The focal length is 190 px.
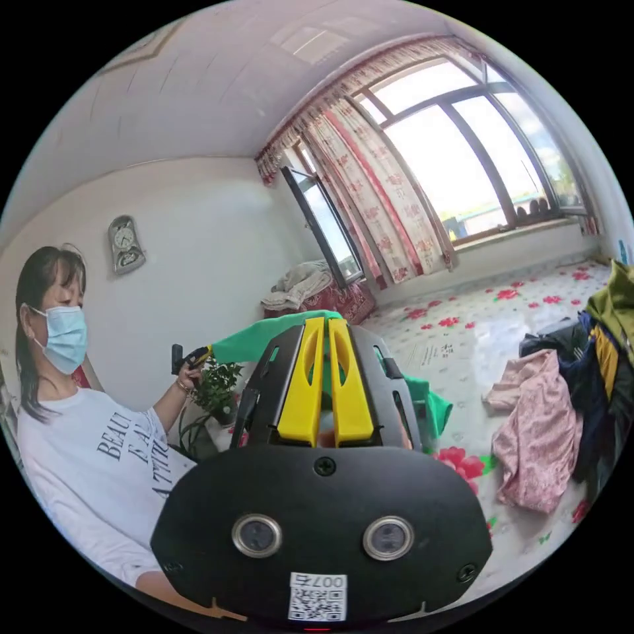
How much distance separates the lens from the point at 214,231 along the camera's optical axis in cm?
150.4

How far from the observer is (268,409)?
0.218 feet

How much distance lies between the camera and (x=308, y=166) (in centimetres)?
174.2

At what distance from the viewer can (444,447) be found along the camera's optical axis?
1.328ft

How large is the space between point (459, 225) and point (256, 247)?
199.5 centimetres

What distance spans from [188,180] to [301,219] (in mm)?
1352

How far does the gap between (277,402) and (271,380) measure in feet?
0.040

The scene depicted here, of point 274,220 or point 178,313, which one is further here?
point 274,220

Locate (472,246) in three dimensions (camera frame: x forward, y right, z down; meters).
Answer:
(1.131, 1.260, -0.642)

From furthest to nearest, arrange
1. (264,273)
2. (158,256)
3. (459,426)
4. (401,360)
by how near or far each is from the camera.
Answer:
(264,273) > (158,256) > (401,360) > (459,426)

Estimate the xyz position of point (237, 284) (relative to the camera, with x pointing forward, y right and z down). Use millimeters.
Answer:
(1656, -768, -379)

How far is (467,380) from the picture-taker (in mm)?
573

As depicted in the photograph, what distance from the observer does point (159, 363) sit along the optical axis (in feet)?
3.772

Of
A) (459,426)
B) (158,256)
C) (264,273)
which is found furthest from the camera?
(264,273)

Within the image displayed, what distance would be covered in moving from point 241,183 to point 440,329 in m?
2.417

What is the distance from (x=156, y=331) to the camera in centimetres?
115.7

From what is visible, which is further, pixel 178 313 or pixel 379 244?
pixel 379 244

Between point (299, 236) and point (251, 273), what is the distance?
2.581 feet

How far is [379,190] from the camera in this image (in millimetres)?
1372

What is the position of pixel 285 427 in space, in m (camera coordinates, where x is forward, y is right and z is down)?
(0.061, -0.012, 0.037)

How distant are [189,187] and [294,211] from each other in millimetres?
1219

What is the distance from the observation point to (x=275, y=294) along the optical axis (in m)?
1.763
